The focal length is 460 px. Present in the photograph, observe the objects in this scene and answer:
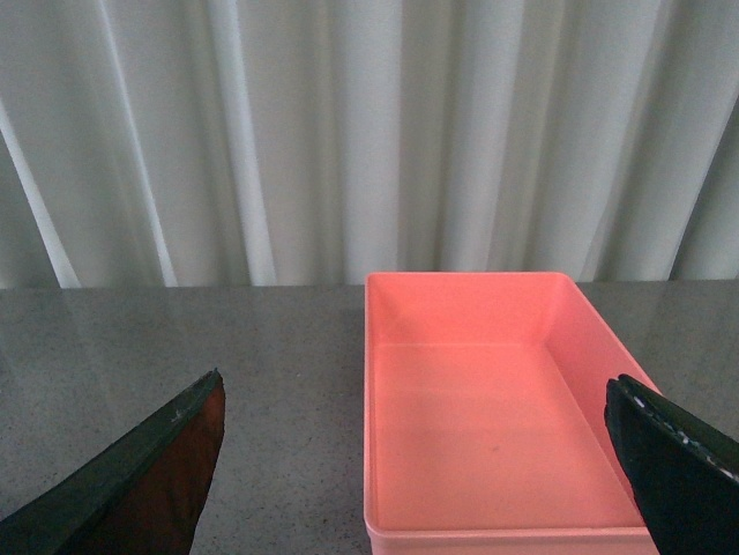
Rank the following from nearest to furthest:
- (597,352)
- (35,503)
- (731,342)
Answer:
(35,503)
(597,352)
(731,342)

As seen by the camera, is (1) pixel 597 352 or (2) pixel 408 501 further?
(1) pixel 597 352

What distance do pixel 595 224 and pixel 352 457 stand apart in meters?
0.493

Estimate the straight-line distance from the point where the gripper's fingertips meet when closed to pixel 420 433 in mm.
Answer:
387

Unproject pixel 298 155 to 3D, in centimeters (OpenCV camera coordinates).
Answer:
(-10.0, -18.0, 64.7)

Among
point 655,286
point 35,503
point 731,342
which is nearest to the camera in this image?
point 35,503

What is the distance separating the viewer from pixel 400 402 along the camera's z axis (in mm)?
500

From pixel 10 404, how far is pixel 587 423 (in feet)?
2.048

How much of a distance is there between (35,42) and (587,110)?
0.711m

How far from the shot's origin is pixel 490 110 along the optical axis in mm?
603

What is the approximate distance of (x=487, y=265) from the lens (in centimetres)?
72.6

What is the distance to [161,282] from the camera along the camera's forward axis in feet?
2.493

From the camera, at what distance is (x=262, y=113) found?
1.956 ft

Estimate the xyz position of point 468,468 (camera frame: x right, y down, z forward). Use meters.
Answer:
(0.091, 0.172, 0.425)

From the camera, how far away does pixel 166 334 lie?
61.6 cm

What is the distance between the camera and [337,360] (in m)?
0.565

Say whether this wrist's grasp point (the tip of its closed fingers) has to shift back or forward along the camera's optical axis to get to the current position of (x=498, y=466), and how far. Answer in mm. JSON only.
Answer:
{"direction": "forward", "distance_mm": 326}

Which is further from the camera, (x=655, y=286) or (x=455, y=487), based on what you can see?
(x=655, y=286)

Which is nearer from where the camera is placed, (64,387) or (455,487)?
(455,487)

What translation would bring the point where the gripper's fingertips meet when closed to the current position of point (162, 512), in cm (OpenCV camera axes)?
(-4.3, 1.6, -2.3)

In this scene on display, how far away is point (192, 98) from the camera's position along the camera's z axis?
0.614m

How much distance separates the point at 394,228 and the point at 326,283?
15.9 centimetres

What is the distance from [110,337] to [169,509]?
61.9 centimetres

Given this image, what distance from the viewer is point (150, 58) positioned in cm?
56.5

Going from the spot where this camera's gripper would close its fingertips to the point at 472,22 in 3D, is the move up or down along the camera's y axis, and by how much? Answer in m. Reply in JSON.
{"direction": "up", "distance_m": 0.345}

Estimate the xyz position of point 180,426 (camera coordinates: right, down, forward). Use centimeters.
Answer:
(-3.4, 2.5, 8.1)

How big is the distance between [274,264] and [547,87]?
460 millimetres
